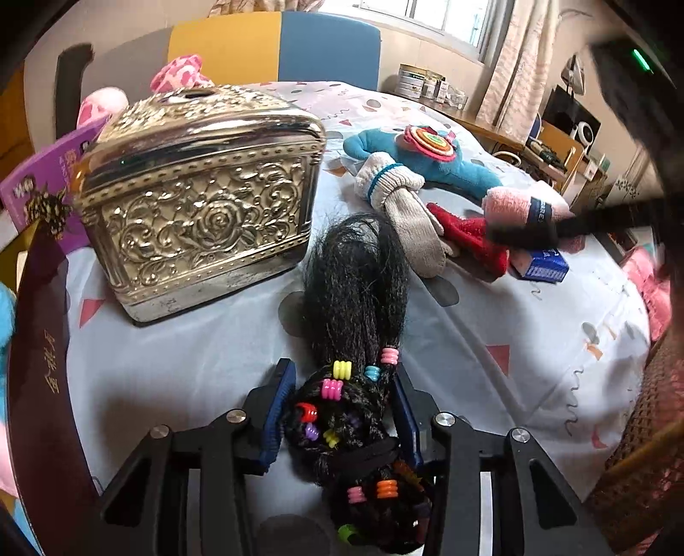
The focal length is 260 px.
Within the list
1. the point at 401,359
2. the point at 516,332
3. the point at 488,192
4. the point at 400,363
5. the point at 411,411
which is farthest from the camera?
the point at 488,192

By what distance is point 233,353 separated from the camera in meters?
0.124

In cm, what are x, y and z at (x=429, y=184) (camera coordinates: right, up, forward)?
(11.6, 14.7, 30.1)

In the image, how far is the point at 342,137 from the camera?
34.8cm

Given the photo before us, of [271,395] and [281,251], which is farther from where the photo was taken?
[281,251]

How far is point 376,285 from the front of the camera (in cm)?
12.3

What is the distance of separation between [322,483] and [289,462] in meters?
0.018

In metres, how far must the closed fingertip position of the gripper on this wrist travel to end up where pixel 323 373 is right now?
0.027

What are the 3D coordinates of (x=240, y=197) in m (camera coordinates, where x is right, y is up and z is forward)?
(-0.044, 0.044, 0.104)

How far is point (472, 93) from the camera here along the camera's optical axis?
1069 millimetres

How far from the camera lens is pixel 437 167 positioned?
261mm

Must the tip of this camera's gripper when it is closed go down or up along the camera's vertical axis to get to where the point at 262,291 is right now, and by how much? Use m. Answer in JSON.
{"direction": "up", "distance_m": 0.039}

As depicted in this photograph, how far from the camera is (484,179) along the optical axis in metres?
0.277

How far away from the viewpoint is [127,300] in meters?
0.101

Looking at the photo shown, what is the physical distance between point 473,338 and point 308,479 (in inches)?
5.12

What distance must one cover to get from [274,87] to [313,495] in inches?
32.77

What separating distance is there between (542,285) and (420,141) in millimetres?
192

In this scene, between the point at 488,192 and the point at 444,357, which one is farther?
the point at 488,192

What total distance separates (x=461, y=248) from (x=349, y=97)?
462mm

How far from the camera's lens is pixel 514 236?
0.142 m

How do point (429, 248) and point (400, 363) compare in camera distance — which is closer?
point (400, 363)

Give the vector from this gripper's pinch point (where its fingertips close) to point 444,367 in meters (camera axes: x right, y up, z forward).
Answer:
(0.060, -0.005, 0.008)

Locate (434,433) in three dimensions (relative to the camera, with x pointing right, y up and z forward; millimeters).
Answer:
(30, -43, 72)

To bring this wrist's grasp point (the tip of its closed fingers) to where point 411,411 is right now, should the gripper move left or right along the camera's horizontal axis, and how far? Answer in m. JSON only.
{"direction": "right", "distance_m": 0.024}

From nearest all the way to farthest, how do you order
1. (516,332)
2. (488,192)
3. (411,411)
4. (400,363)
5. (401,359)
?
(411,411) < (400,363) < (401,359) < (516,332) < (488,192)

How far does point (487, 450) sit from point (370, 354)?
63 mm

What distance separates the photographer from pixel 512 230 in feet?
0.468
